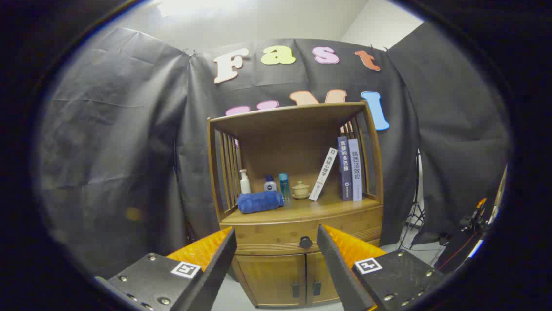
- The rolled blue towel seen at (260, 201) — depth?
1) 555 mm 2) 936 mm
- 1
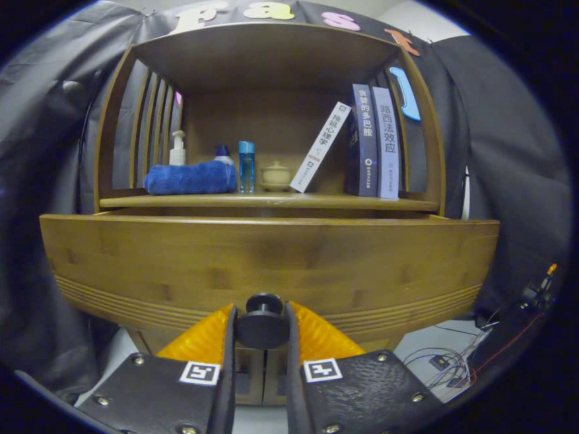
- The drawer seen at (270, 262) — depth?
1) 315 mm 2) 75 mm 3) 154 mm 4) 36 mm
- 3
